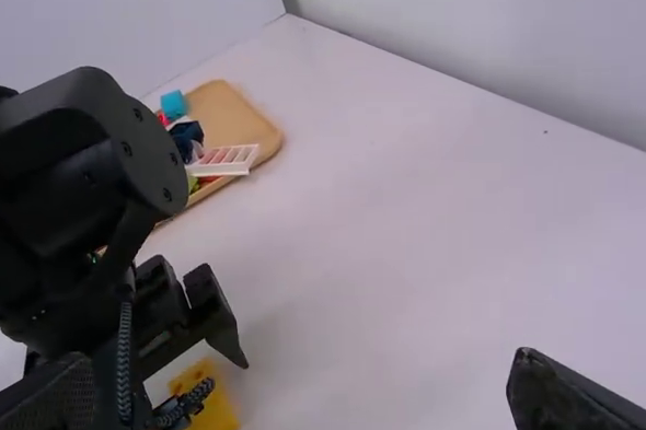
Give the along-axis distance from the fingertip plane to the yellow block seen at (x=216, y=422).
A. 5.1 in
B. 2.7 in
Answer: A
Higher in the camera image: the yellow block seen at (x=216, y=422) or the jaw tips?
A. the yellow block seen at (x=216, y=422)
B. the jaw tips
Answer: B
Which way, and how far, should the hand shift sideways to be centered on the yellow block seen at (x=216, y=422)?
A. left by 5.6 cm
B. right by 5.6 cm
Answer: A
